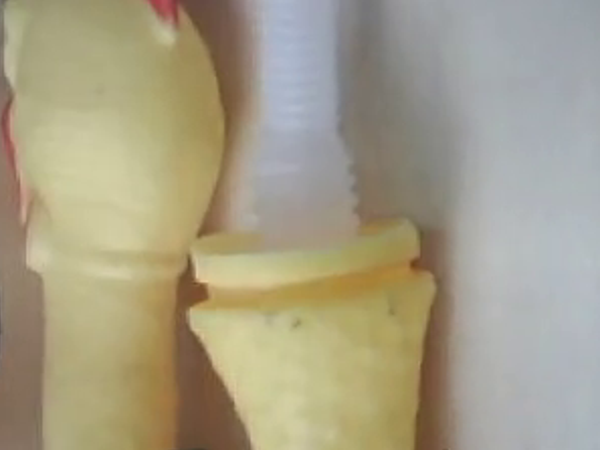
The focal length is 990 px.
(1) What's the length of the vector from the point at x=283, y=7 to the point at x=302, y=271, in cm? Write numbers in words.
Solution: four centimetres
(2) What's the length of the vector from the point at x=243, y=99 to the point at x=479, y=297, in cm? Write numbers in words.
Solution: seven centimetres
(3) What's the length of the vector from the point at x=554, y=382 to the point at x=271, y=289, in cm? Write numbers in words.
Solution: five centimetres
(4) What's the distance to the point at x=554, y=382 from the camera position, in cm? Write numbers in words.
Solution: sixteen centimetres
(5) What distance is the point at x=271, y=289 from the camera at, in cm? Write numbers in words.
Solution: fifteen centimetres
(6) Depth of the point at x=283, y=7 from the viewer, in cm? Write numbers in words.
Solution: sixteen centimetres
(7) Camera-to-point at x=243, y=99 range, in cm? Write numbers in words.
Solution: twenty centimetres
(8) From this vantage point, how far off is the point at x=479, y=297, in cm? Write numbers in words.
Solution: seventeen centimetres
